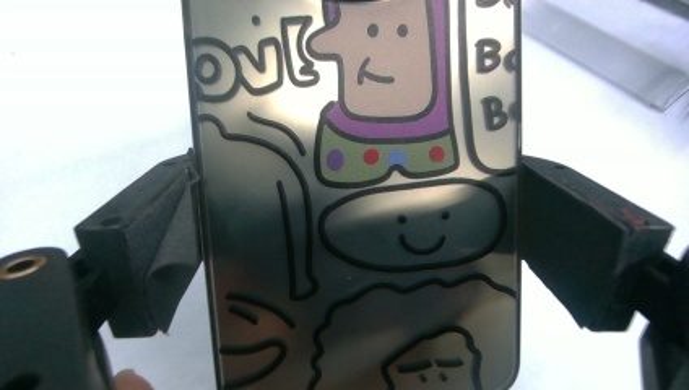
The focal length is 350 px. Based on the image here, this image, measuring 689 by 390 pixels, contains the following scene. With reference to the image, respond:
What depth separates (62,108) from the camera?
0.202 meters

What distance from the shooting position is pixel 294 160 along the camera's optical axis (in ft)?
0.252

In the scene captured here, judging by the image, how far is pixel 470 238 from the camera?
85 mm

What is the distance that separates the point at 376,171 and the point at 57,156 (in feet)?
0.611

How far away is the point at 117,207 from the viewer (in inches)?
2.62

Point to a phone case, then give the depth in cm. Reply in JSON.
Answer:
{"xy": [356, 195], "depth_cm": 8.0}

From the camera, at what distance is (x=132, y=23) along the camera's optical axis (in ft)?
0.860

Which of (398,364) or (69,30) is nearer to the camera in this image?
(398,364)

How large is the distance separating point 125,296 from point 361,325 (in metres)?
0.049

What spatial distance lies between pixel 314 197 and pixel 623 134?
0.302m

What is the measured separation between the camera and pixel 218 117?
0.076m

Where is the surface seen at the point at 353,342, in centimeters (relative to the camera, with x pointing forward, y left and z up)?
(8.2, -0.2, -3.4)

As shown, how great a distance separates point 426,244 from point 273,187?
0.038 metres

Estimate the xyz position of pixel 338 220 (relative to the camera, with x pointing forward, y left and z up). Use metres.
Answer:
(0.080, 0.001, -0.006)

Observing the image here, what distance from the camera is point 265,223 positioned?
0.255 ft

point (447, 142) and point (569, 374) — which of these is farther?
point (569, 374)

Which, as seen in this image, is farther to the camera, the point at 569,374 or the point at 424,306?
the point at 569,374

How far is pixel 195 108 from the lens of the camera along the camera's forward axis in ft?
0.255
